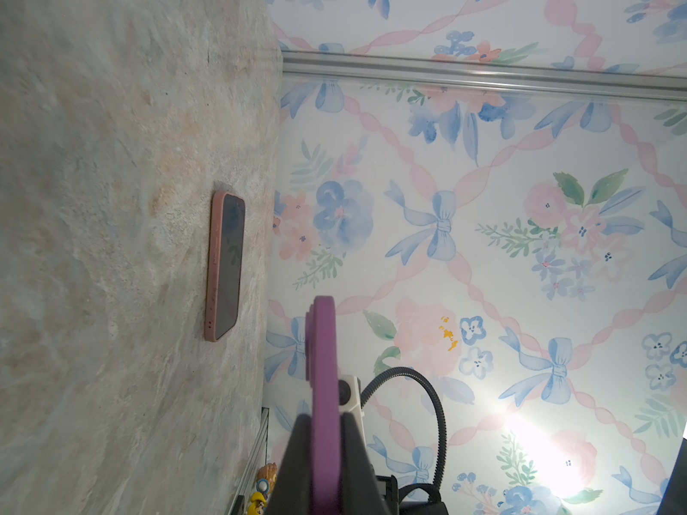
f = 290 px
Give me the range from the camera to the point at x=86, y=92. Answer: About 133 millimeters.
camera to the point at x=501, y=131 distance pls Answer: About 643 millimeters.
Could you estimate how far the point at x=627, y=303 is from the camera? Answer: About 667 millimeters.
